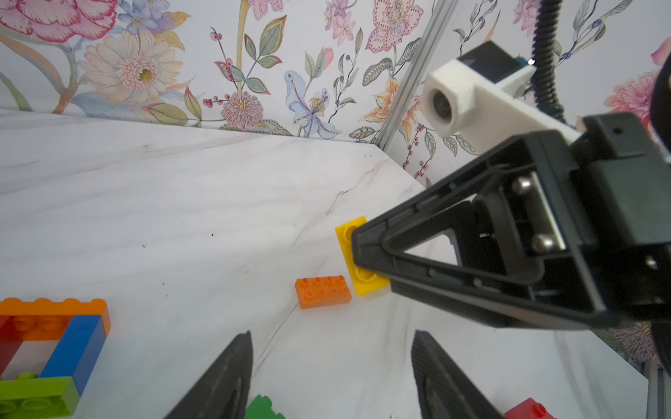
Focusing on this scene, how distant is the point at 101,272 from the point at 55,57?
0.353m

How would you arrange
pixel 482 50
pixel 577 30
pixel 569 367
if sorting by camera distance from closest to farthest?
1. pixel 482 50
2. pixel 569 367
3. pixel 577 30

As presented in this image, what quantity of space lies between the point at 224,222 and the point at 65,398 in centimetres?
20.5

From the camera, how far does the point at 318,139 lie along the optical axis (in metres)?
0.676

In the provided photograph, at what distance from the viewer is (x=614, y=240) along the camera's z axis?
0.079 m

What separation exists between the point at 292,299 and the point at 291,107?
0.477 metres

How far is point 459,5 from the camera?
2.167ft

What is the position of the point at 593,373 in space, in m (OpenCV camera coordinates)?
(0.373, 0.222, 0.381)

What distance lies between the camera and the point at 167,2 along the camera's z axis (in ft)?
1.313

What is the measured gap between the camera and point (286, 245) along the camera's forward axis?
34.9 centimetres

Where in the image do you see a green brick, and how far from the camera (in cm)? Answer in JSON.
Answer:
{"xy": [264, 418], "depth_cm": 19.1}

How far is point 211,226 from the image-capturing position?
12.95 inches

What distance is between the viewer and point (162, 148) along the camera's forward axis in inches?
16.17

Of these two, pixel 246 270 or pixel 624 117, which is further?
pixel 246 270

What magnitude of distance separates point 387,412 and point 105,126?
1.735 feet

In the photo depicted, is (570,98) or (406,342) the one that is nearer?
(406,342)

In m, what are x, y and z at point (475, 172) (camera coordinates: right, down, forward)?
(0.053, -0.013, 0.098)

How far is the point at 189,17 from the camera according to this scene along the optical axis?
42.6 centimetres
